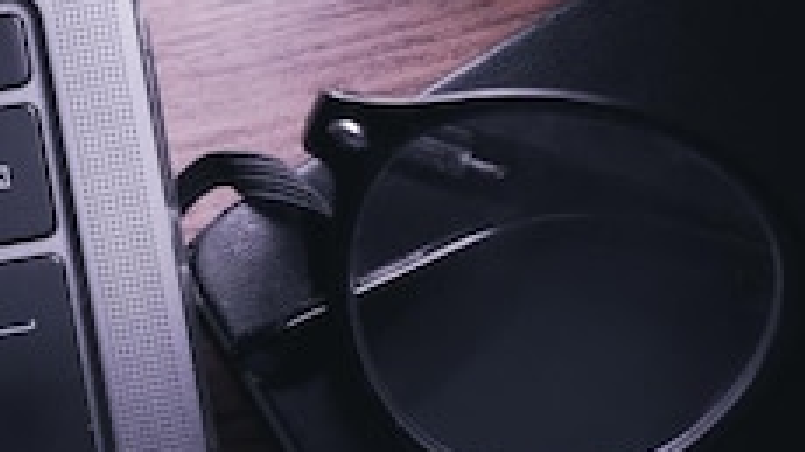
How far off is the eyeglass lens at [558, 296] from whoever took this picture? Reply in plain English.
The eyeglass lens at [558, 296] appears at a camera distance of 41.0 cm.
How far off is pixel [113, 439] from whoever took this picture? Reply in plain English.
Pixel [113, 439] appears at a camera distance of 37.8 cm.
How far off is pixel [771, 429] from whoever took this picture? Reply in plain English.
Pixel [771, 429] appears at a camera distance of 40.7 cm.
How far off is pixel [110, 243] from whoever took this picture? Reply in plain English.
Pixel [110, 243] appears at a camera distance of 37.7 cm.
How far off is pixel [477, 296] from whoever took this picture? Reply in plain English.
Pixel [477, 296] appears at a camera distance of 41.0 cm.
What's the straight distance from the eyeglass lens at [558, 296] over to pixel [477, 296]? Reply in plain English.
As the crow flies, the eyeglass lens at [558, 296] to pixel [477, 296] is 0.9 cm.
